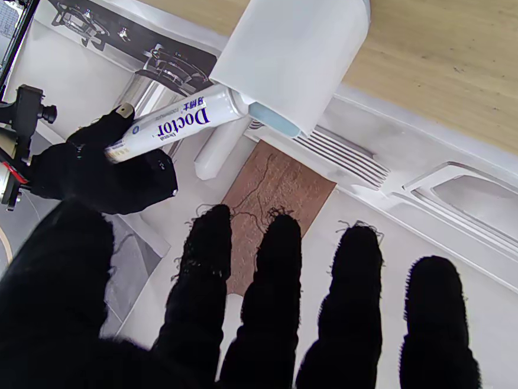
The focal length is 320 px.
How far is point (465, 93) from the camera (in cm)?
31.7
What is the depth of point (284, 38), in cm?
24.2
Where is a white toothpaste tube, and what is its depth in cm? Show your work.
Location: (211, 108)
Edge pixels: (168, 106), (180, 139)
Apparent size = sqrt((180 - 168)**2 + (139 - 106)**2) = 35 px
True size ~ 3.2 cm
Distance from the camera = focal length * true size / apparent size = 320 * 3.2 / 35 = 29.3 cm
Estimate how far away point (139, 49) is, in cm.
76.0
